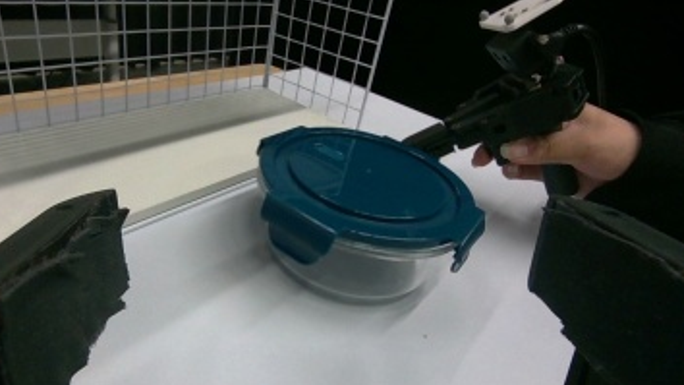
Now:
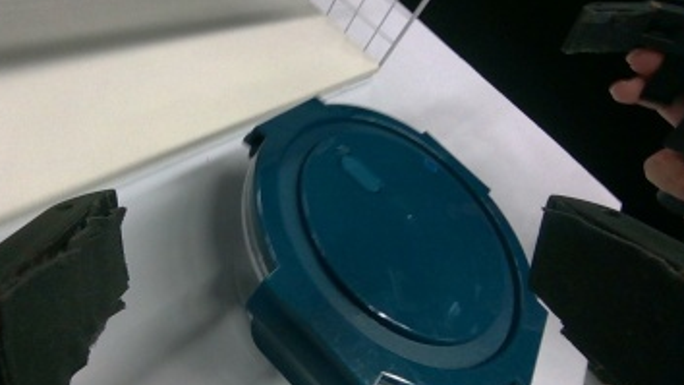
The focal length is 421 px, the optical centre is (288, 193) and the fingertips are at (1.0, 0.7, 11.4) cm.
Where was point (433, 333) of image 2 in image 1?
[389, 214]
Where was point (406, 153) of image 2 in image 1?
[360, 144]
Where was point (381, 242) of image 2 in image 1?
[348, 181]
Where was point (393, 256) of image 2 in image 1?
[358, 186]
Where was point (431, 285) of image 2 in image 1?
[388, 196]
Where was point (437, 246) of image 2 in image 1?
[393, 181]
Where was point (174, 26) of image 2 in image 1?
[198, 128]
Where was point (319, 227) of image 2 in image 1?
[304, 177]
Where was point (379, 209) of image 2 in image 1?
[346, 167]
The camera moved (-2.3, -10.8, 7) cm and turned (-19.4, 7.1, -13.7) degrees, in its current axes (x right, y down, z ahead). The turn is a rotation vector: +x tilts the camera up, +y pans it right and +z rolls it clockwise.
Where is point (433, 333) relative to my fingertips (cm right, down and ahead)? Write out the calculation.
Match in image 1: (389, 214)
Lens distortion: small
Corrected for the turn = (389, 214) rotated by (19.4, -7.1, 13.7) degrees = (347, 88)
Shift in y = 88 − 333 = -245 px
Pixels from centre = 88 − 193 = -105 px
Depth = (focal length × move down − pixels from centre × move ahead) ÷ shift = (421 × (-10.8) − (-105) × 7) ÷ (-245) = (-4546.8 − (-735)) ÷ (-245) = -3811.8 ÷ (-245) = 15.6 cm
Right of the camera = (x − centre x) × depth ÷ focal length = (433 − 288) × 15.6 ÷ 421 = 5.4 cm
Down from the camera = (y − centre y) × depth ÷ focal length = (333 − 193) × 15.6 ÷ 421 = 5.2 cm
From the fingertips = (right, down, depth) − fingertips = (5.4, 5.2, 15.6) − (1.0, 0.7, 11.4) = (4.4, 4.5, 4.2) cm
Between the fingers? no
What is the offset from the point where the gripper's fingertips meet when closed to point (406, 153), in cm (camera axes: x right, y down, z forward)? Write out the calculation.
Match in image 1: (360, 144)
Lens distortion: small
Corrected for the turn = (360, 144) rotated by (19.4, -7.1, 13.7) degrees = (340, 5)
Shift in y = 5 − 153 = -148 px
Pixels from centre = 5 − 193 = -188 px
Depth = (focal length × move down − pixels from centre × move ahead) ÷ shift = (421 × (-10.8) − (-188) × 7) ÷ (-148) = (-4546.8 − (-1316)) ÷ (-148) = -3230.8 ÷ (-148) = 21.8 cm
Right of the camera = (x − centre x) × depth ÷ focal length = (406 − 288) × 21.8 ÷ 421 = 6.1 cm
Down from the camera = (y − centre y) × depth ÷ focal length = (153 − 193) × 21.8 ÷ 421 = -2.1 cm
From the fingertips = (right, down, depth) − fingertips = (6.1, -2.1, 21.8) − (1.0, 0.7, 11.4) = (5.1, -2.8, 10.4) cm
Between the fingers? no
